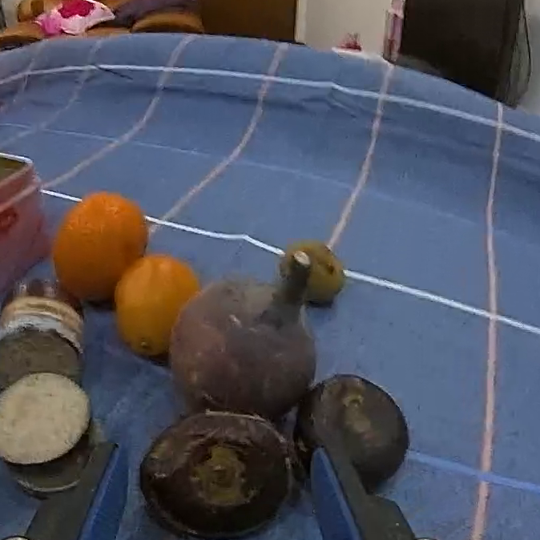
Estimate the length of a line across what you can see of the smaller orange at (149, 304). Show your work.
Physical span ≈ 3.7 cm
Edge pixels: (128, 345), (173, 258)
Span in pixels = √((173 − 128)² + (345 − 258)²) = 98 px
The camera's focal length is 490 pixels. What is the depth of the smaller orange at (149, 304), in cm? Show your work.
Distance from the camera = focal length × physical span / span in pixels = 490 × 3.7 / 98 = 18.5 cm
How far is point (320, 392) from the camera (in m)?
0.148
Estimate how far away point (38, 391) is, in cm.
14.0
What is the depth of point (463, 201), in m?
0.287
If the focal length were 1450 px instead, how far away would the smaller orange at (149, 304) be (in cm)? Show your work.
Distance from the camera = focal length × physical span / span in pixels = 1450 × 3.7 / 98 = 54.7 cm
